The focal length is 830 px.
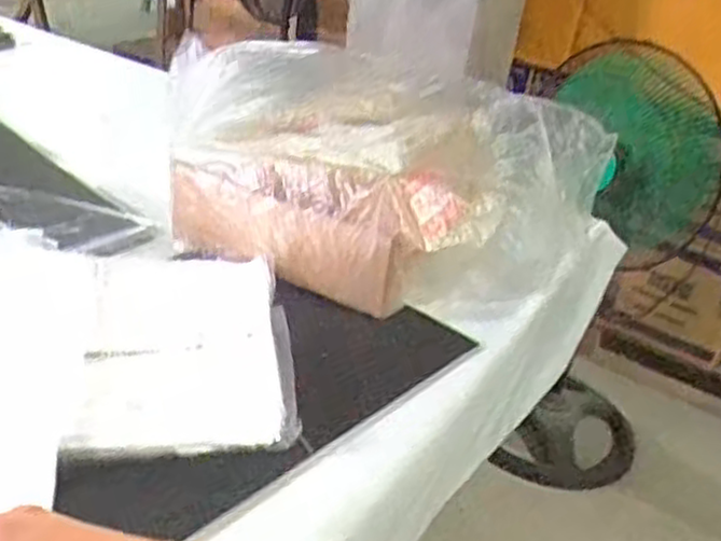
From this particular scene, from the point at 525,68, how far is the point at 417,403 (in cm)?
124.1

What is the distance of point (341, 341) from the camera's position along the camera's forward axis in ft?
2.175

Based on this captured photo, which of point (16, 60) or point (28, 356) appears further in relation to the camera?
point (16, 60)

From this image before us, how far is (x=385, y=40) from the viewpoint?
4.861 ft

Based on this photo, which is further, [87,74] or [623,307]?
[623,307]

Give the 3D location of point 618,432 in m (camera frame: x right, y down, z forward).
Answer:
(0.586, 0.370, 1.924)

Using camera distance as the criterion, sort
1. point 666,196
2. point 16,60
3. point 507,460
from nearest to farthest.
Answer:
point 16,60
point 666,196
point 507,460

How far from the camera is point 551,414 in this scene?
5.503 ft

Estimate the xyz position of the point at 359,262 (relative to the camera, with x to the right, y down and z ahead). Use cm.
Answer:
(-0.1, -0.6, 63.9)

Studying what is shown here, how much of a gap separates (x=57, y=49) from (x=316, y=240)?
0.680 m

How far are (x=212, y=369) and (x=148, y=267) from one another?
139 mm

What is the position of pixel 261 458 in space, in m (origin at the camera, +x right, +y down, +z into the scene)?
(-0.062, 0.117, 0.511)

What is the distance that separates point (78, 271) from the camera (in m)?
0.629

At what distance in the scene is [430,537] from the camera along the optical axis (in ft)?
4.659

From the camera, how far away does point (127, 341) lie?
1.887 ft

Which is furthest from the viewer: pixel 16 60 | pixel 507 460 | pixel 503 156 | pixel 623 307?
pixel 623 307

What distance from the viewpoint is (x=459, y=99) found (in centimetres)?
82.5

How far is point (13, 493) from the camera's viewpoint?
46.3 centimetres

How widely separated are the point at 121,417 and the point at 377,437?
0.173m

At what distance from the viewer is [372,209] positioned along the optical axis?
2.040 feet

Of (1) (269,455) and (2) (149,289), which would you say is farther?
(2) (149,289)

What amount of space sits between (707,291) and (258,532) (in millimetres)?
1371

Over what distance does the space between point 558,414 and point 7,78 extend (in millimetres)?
1208
